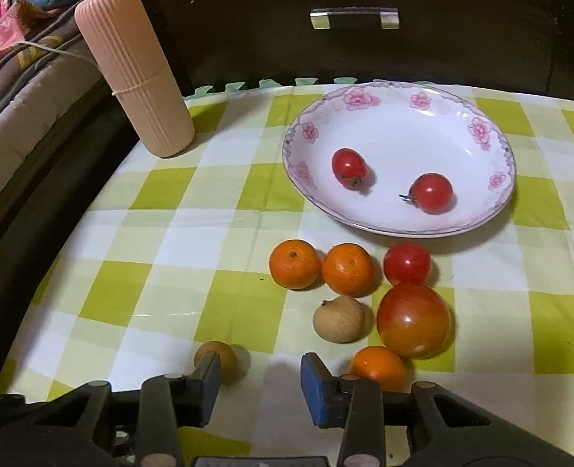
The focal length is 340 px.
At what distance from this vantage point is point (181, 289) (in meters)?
0.24

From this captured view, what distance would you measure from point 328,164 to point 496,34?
24.5 centimetres

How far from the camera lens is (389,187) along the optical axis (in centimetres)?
25.5

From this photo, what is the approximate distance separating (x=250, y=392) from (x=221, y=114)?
29.6 centimetres

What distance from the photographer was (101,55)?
0.778 feet

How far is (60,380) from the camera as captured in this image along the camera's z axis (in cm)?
20.2

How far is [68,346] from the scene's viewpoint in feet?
0.72

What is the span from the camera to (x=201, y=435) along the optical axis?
0.17 metres

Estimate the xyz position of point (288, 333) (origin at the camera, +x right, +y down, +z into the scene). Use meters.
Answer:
(0.001, 0.060, 0.206)

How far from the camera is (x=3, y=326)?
0.23 metres

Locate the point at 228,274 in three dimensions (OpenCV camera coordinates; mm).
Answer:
(-41, 29, 240)

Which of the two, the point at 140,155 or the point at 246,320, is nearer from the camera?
the point at 246,320

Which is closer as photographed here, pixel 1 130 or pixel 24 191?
pixel 1 130

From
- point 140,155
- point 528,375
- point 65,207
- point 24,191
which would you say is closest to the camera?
point 528,375

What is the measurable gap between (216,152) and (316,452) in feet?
0.90

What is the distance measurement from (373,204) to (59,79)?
13.21 inches

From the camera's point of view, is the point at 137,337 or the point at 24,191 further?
the point at 24,191

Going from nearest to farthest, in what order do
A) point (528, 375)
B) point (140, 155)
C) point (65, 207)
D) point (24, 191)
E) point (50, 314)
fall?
point (528, 375)
point (50, 314)
point (24, 191)
point (65, 207)
point (140, 155)

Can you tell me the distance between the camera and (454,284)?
0.20 metres

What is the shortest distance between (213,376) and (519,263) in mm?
211

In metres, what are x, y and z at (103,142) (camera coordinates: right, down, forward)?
(-0.214, -0.115, 0.362)

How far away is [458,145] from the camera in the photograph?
0.27 meters

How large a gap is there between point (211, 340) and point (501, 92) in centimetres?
38.1
